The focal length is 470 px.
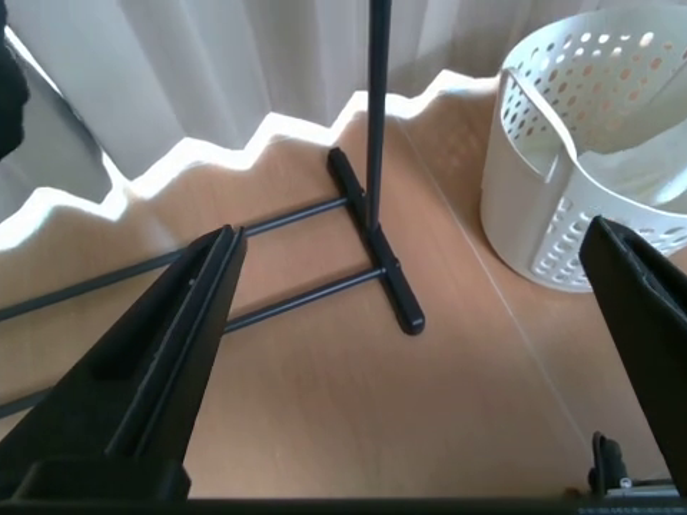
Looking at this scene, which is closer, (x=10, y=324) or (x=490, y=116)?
(x=10, y=324)

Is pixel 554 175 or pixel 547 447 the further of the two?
pixel 547 447

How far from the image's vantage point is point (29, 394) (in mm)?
786

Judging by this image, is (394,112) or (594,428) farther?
(394,112)

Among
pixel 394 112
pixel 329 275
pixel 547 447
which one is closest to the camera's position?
pixel 547 447

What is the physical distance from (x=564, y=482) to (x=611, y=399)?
158 millimetres

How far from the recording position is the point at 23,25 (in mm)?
627

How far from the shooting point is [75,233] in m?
0.918

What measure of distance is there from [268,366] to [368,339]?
17.2 centimetres

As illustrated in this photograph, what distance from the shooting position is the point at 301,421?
742mm

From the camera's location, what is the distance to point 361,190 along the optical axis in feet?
2.971

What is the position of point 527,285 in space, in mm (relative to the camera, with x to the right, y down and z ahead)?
(336, 51, 830)

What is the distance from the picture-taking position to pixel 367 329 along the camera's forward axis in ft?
2.647

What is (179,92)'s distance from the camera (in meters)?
0.828

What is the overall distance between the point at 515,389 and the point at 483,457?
0.121 metres

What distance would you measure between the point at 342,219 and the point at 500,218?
30.0cm

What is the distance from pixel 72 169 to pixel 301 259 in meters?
0.420

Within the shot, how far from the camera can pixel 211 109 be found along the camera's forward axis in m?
0.862

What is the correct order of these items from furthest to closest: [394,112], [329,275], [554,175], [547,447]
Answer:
1. [394,112]
2. [329,275]
3. [547,447]
4. [554,175]

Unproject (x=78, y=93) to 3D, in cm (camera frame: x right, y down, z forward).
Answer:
(-39.9, -24.8, 73.2)

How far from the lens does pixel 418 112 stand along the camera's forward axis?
104.1 cm

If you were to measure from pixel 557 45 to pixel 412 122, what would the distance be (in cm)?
36.3

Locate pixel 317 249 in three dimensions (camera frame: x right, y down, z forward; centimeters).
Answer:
(-4.8, -1.5, 88.4)
